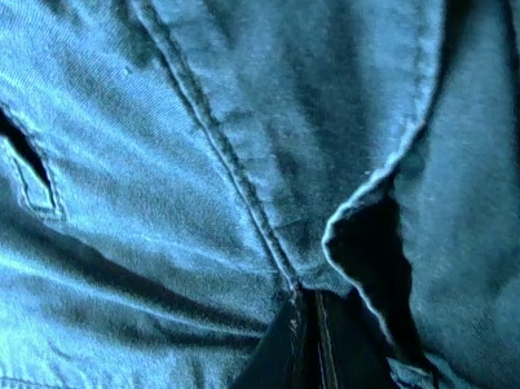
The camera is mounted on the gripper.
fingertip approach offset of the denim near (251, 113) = 0.4 inches.
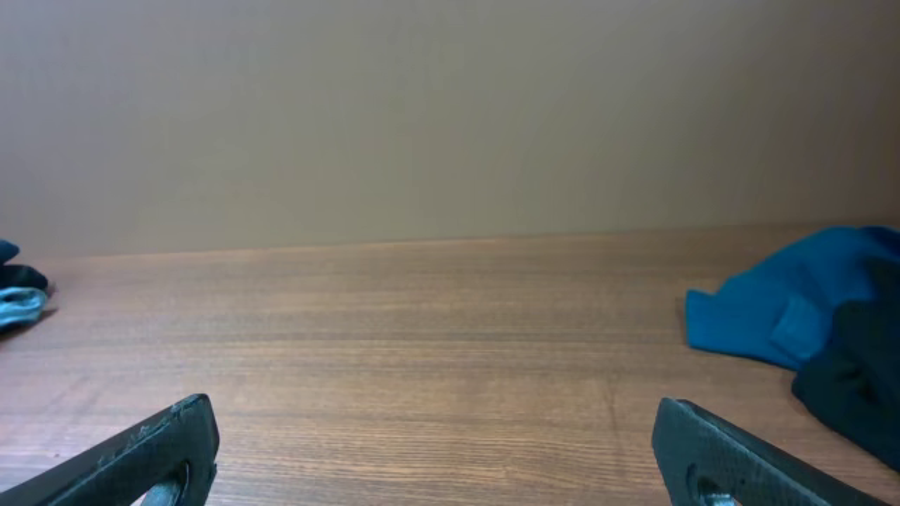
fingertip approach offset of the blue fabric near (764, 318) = 10.3 inches.
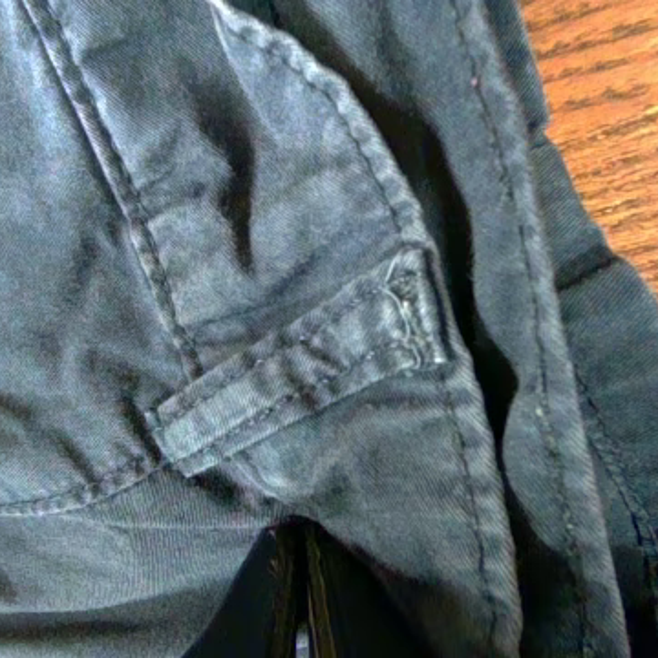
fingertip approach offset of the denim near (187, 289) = 0.4 inches.
